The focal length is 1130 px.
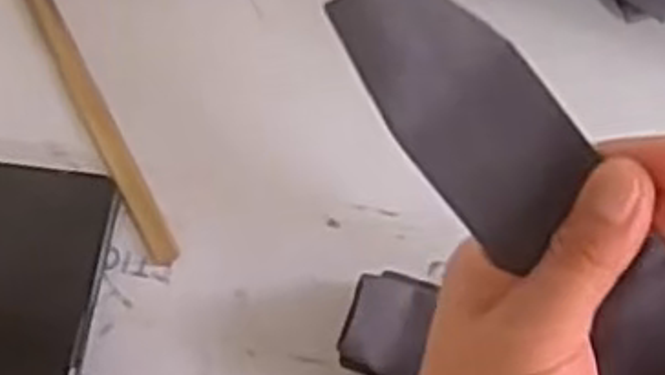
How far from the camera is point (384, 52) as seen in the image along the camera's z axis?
32.6 centimetres

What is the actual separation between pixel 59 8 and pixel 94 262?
15.3 centimetres

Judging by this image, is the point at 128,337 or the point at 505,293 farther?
the point at 128,337

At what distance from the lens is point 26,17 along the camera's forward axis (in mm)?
631

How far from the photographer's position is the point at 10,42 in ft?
2.050

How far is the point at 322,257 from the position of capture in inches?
22.89

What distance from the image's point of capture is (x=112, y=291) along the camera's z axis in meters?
0.572

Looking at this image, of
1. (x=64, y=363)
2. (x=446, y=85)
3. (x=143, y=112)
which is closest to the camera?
(x=446, y=85)

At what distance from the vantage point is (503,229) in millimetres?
330

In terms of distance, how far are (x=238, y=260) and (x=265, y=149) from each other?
0.064 m

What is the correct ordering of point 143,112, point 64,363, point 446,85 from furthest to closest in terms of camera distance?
point 143,112 → point 64,363 → point 446,85

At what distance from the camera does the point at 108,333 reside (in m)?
0.564

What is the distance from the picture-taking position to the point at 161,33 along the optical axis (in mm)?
621

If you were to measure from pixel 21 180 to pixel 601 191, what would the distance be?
356 millimetres

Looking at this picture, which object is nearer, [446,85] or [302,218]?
[446,85]

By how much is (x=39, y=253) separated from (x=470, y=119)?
12.13 inches

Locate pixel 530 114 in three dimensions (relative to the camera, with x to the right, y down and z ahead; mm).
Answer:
(58, -21, 326)

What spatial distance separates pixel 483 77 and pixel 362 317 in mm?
227

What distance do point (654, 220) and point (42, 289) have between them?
1.102 ft

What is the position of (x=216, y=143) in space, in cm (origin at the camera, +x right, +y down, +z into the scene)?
(-6.1, -2.3, 60.2)

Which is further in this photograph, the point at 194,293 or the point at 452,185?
the point at 194,293

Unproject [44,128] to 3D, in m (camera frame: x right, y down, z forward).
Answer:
(-0.151, -0.031, 0.604)

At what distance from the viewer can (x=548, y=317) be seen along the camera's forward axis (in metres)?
0.321
